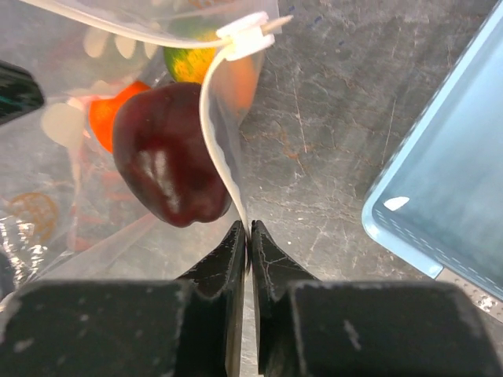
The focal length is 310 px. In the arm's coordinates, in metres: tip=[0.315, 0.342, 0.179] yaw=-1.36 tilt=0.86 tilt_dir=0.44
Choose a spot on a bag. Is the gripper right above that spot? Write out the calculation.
Bag: pixel (74, 223)
Spot straight below the gripper: (290, 197)
Error right in the image ≈ -0.268 m
Error up in the image ≈ -0.039 m
Image right, in the arm's axes = (cos(yaw), sin(yaw)) = (cos(-1.36), sin(-1.36)) = (0.209, -0.978)
Image up, in the arm's axes = (-sin(yaw), cos(yaw)) = (0.978, 0.209)
Move = error right × image right + error up × image up = -0.268 × (0.209, -0.978) + (-0.039) × (0.978, 0.209) = (-0.094, 0.254) m
Goal = tip + move = (0.315, 0.342) + (-0.094, 0.254) = (0.221, 0.596) m
Length of the move = √((-0.094)² + 0.254²) = 0.271 m
Lined up (within 0.02 m)? 0.271 ≥ 0.02, so no
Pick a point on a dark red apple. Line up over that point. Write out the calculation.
Dark red apple: pixel (161, 157)
Spot straight below the gripper: (290, 197)
Error right in the image ≈ -0.045 m
Error up in the image ≈ 0.032 m
Image right, in the arm's axes = (cos(yaw), sin(yaw)) = (cos(-1.36), sin(-1.36)) = (0.209, -0.978)
Image up, in the arm's axes = (-sin(yaw), cos(yaw)) = (0.978, 0.209)
Move = error right × image right + error up × image up = -0.045 × (0.209, -0.978) + 0.032 × (0.978, 0.209) = (0.022, 0.051) m
Goal = tip + move = (0.315, 0.342) + (0.022, 0.051) = (0.337, 0.393) m
Length of the move = √(0.022² + 0.051²) = 0.056 m
Lined up already (within 0.02 m)? 0.056 ≥ 0.02, so no
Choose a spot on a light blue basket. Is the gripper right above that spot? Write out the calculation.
Light blue basket: pixel (434, 206)
Spot straight below the gripper: (290, 197)
Error right in the image ≈ 0.129 m
Error up in the image ≈ -0.006 m
Image right, in the arm's axes = (cos(yaw), sin(yaw)) = (cos(-1.36), sin(-1.36)) = (0.209, -0.978)
Image up, in the arm's axes = (-sin(yaw), cos(yaw)) = (0.978, 0.209)
Move = error right × image right + error up × image up = 0.129 × (0.209, -0.978) + (-0.006) × (0.978, 0.209) = (0.021, -0.127) m
Goal = tip + move = (0.315, 0.342) + (0.021, -0.127) = (0.336, 0.215) m
Length of the move = √(0.021² + (-0.127)²) = 0.129 m
Lined up (within 0.02 m)? 0.129 ≥ 0.02, so no
